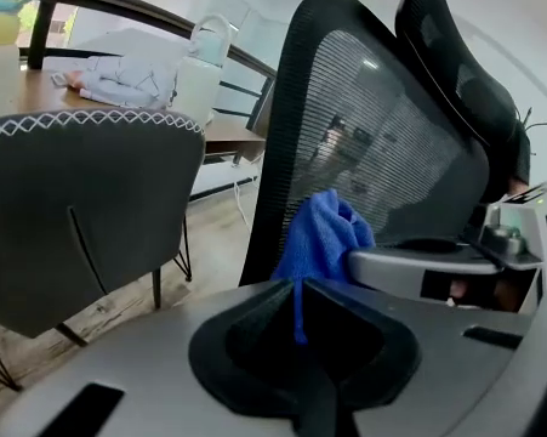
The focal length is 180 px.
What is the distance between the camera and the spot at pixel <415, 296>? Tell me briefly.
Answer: I'd say 9.5 cm.
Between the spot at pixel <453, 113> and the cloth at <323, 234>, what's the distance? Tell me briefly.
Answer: Estimated: 31.7 cm.
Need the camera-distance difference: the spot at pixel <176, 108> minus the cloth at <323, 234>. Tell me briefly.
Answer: Roughly 14.6 cm.
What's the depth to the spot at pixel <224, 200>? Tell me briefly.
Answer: It's roughly 144.2 cm from the lens.
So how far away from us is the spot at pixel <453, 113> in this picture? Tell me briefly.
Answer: 18.5 cm, roughly.
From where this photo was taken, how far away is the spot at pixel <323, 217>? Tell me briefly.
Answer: About 14.0 cm from the camera.
